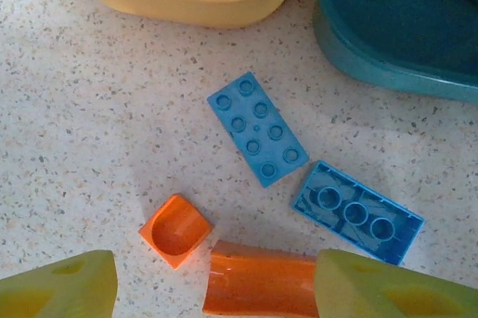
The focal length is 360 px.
So how far away from us is the orange curved brick near 254,280 in this picture?
approx. 20.0 centimetres

Tell me how wide the small blue brick near 273,152 is.
approx. 3.0 centimetres

Please tell me how long the small blue brick near 273,152 is.
approx. 6.3 centimetres

